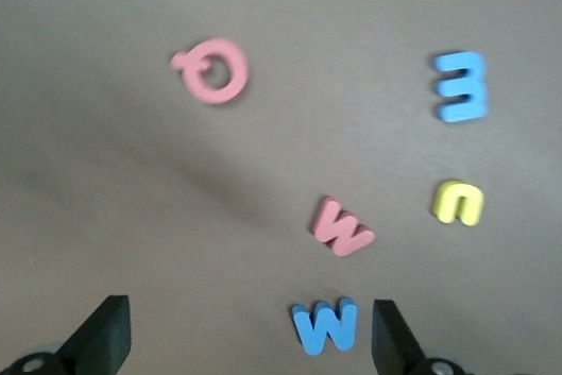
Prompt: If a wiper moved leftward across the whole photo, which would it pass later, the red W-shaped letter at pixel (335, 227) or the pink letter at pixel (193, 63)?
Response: The pink letter.

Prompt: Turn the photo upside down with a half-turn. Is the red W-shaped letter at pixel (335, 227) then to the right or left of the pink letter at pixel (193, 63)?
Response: Left.

